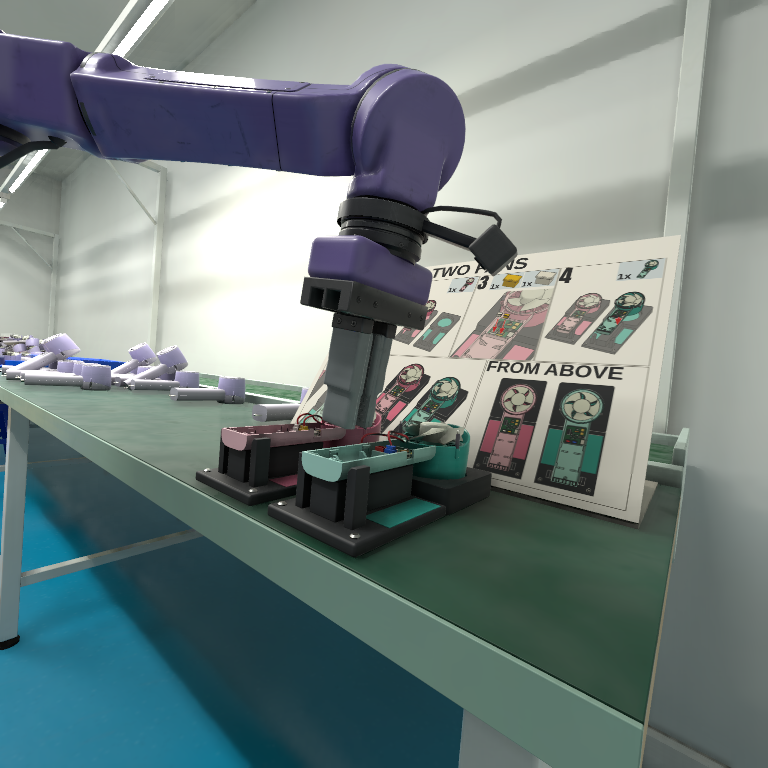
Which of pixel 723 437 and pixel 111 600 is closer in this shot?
pixel 723 437

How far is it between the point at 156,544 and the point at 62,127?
4.782ft

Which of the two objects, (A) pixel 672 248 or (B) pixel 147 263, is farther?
(B) pixel 147 263

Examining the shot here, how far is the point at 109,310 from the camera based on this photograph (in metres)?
3.27

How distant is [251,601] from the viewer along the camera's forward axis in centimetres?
139.0

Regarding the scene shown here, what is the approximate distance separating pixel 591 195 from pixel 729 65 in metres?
0.33

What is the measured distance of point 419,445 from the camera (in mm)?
312

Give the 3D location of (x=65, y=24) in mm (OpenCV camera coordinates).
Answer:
(-1834, -2071, 2245)

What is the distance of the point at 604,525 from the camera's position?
0.29m

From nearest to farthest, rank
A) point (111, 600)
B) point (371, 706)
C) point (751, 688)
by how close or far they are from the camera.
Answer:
point (751, 688) < point (371, 706) < point (111, 600)

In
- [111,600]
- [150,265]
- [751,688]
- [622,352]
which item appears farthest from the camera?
[150,265]

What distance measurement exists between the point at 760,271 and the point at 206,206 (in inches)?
96.93

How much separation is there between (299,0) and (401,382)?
2.21 m

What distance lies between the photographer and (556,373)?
1.264 ft

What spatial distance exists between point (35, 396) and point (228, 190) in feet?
5.73

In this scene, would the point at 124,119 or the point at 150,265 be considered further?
the point at 150,265

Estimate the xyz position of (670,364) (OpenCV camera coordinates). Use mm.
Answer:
(614, -42, 835)

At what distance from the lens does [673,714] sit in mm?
863

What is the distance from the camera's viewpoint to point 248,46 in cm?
203.5

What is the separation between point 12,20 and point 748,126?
3593mm

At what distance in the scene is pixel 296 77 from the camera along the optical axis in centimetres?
177.4

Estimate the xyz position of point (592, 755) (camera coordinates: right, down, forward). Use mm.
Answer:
(68, 120, 126)

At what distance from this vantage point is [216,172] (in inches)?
86.89
